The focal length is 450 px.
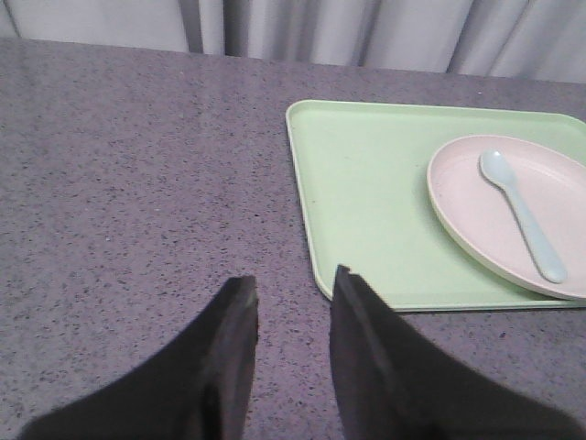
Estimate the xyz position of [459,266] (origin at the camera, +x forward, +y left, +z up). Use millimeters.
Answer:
(379, -139, -56)

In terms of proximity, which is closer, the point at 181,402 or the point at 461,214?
the point at 181,402

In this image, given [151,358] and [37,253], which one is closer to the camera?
[151,358]

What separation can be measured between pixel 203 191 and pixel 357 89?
0.262m

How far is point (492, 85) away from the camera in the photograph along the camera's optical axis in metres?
0.617

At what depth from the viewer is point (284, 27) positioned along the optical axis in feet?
1.873

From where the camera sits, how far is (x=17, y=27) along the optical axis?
0.524 meters

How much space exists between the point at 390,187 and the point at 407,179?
25 mm

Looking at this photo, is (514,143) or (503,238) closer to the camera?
(503,238)

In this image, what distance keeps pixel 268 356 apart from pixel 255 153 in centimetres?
21.1

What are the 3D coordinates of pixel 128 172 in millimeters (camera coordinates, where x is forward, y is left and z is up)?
(404, 148, 24)

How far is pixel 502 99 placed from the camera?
594 mm

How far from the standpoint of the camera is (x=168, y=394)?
0.213ft

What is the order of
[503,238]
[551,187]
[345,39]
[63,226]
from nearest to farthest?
[63,226]
[503,238]
[551,187]
[345,39]

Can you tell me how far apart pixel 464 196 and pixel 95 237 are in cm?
33.2

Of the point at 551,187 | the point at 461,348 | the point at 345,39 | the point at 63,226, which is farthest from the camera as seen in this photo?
the point at 345,39

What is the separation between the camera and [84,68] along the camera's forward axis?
0.507 m

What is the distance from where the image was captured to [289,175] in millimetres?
433

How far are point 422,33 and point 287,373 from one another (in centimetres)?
46.6

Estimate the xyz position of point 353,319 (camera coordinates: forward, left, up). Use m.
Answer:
(0.094, -0.013, -0.025)

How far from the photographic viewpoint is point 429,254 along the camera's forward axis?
1.259ft

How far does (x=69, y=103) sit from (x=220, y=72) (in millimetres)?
171

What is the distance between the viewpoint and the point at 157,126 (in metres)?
0.454
